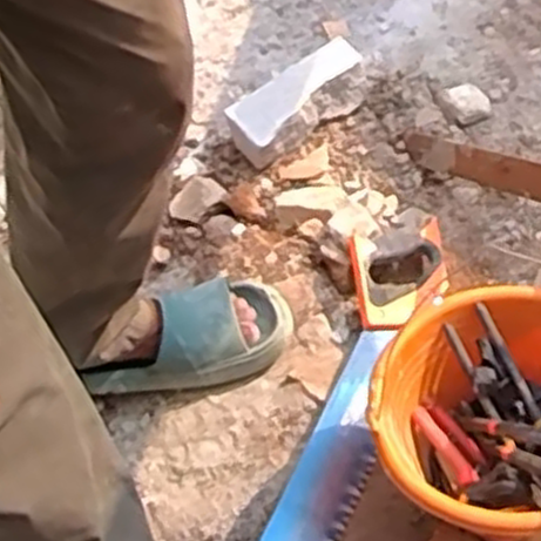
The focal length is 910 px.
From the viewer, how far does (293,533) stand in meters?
0.911

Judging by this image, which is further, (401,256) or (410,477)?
(401,256)

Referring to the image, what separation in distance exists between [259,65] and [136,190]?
2.188 feet

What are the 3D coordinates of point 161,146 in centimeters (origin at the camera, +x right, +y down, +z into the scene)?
(-8.6, -10.0, 74.6)

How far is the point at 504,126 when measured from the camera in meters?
1.246

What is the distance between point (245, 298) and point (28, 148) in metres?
0.375

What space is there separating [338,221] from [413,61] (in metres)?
0.386

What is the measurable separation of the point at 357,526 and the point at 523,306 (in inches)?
10.97

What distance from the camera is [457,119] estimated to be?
1.253m

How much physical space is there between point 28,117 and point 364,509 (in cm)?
49.4

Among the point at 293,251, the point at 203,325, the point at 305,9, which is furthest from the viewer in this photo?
the point at 305,9

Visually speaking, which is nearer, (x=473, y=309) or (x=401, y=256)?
(x=473, y=309)

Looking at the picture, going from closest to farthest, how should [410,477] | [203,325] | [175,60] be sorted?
[175,60] → [410,477] → [203,325]

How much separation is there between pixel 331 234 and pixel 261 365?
0.190 meters

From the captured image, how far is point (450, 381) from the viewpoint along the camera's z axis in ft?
3.011

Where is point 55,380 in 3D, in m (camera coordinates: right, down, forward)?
(-0.160, 0.084, 0.706)

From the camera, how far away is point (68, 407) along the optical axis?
0.714m

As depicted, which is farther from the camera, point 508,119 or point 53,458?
point 508,119

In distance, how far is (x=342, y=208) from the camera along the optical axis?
1.129 metres

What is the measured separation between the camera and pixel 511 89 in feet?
4.250

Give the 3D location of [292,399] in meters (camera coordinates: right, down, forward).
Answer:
(0.026, 0.144, 1.008)

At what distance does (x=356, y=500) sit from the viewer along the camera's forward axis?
0.923 metres

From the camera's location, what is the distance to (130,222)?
82.2 cm
